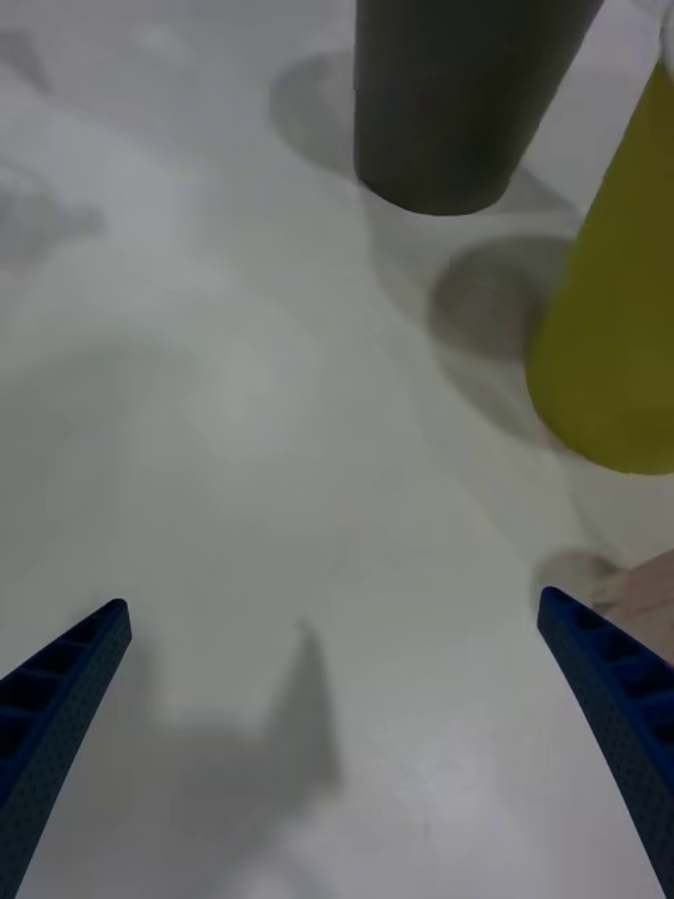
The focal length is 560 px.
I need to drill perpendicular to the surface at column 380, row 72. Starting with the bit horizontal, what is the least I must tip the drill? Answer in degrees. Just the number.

11

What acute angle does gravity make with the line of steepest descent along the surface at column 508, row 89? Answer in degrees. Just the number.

8

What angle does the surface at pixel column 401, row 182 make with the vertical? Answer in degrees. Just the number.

5

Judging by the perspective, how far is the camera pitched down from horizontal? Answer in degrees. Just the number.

61

